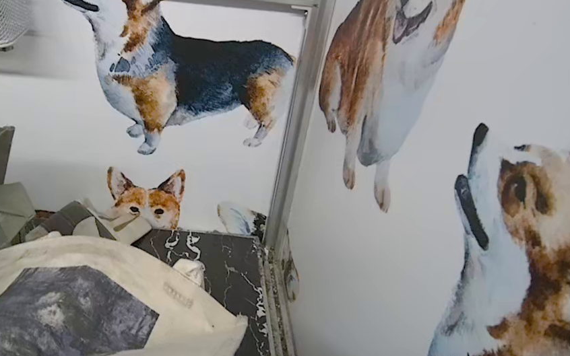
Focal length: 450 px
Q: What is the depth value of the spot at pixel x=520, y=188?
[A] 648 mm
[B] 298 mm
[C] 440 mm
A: [B]
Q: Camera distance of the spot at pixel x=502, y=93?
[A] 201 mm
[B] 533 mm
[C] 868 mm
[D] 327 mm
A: [D]
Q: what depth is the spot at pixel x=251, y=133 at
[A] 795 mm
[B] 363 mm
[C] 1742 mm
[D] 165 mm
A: [A]
